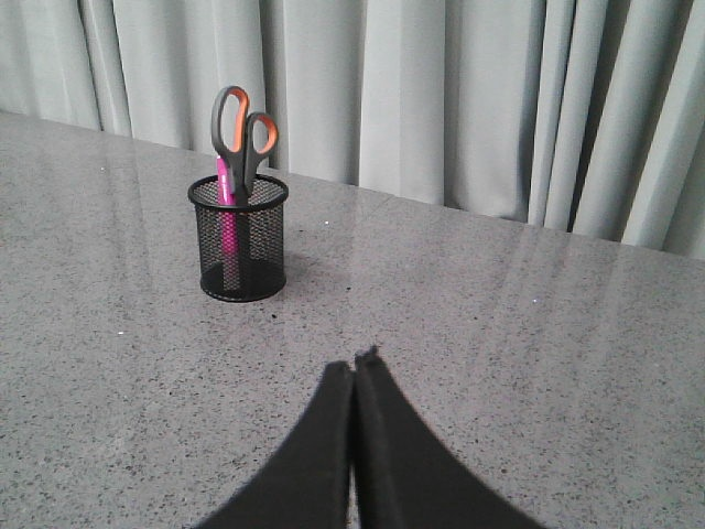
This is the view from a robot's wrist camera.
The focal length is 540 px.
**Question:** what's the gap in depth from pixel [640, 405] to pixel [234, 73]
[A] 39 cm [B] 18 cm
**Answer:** A

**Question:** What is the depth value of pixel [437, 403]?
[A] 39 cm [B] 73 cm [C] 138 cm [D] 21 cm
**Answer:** A

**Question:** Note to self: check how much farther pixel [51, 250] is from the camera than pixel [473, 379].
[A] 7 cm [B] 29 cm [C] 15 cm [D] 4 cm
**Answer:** C

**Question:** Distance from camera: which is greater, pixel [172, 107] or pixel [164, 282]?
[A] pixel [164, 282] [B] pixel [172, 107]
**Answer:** B

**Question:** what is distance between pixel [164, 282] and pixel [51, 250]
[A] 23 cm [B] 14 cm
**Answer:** B

